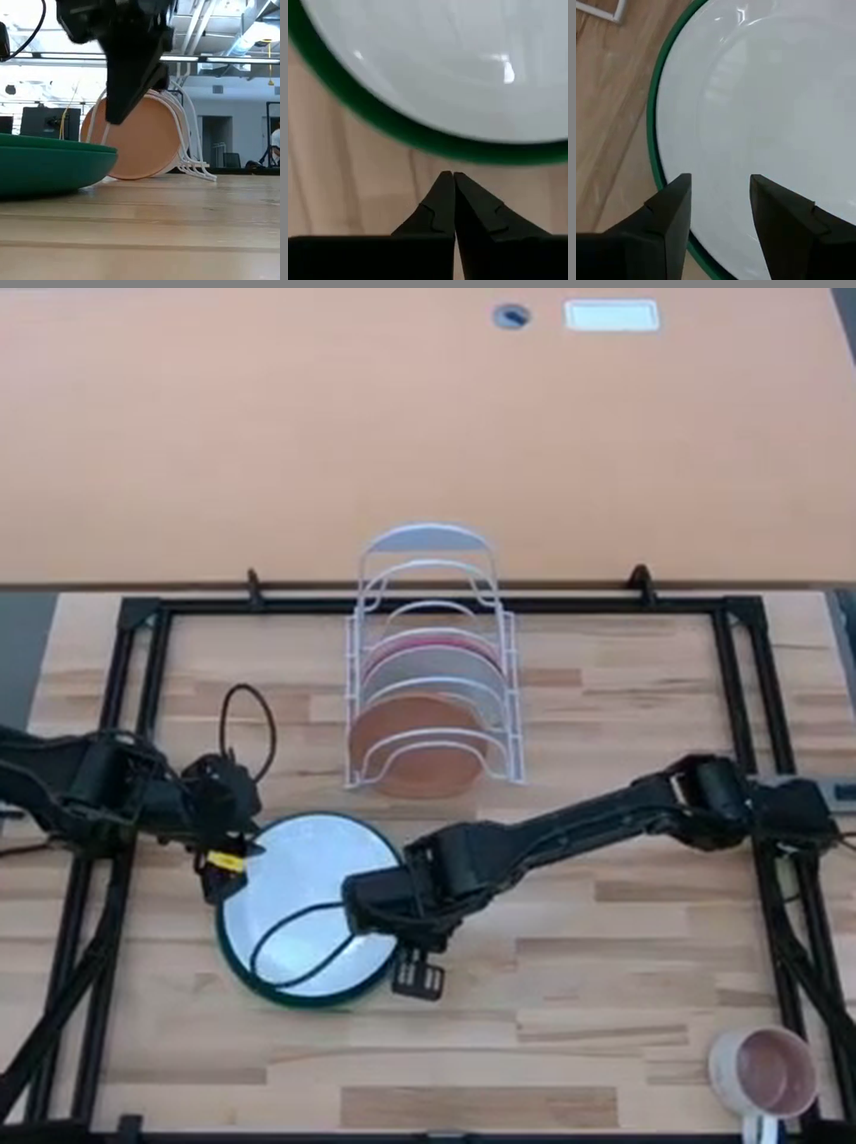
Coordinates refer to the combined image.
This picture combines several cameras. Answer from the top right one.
Operator: How far across, left or right, is the white plate near (x=796, y=102) from the jaws, in inches? Answer in JSON. Positive means left.
Robot: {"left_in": -2.9}
Operator: Tell me the along-axis distance from the gripper's tips to the white plate near (x=796, y=102). [inches] Answer in JSON.
Robot: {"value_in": 4.5}
